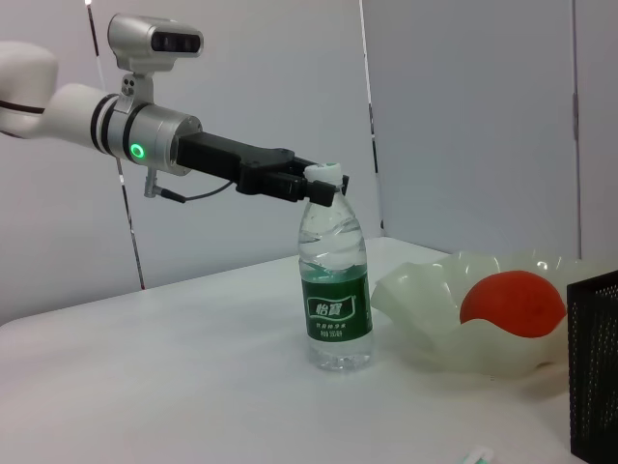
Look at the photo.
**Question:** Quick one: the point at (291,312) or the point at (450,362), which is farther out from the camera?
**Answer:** The point at (291,312)

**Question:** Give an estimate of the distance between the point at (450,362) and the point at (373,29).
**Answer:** Approx. 0.606 m

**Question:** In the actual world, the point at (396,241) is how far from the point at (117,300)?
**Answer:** Approx. 0.441 m

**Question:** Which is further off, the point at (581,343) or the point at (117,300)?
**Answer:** The point at (117,300)

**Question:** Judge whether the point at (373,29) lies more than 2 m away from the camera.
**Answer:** Nope

